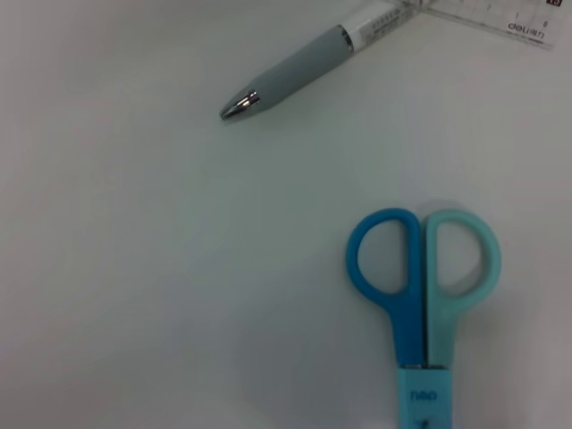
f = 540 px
Is the spot at (379,411) more distant from the camera than 300 mm? Yes or no?
no
i need the depth for the spot at (269,144)
Measure in millimeters. Roughly is fine.
roughly 206 mm
What's the distance from my viewpoint to the spot at (141,37) (millimeters)? Roughly is fine.
roughly 217 mm
Can you tell how far the spot at (433,222) is from the camera (millimeters)? Roughly is fine.
roughly 193 mm
i need the depth for the spot at (416,179)
Measure in millimeters. Roughly is fine.
roughly 199 mm
Estimate the camera's range to the spot at (79,244). Measure in millimeters. Roughly is fine.
roughly 207 mm
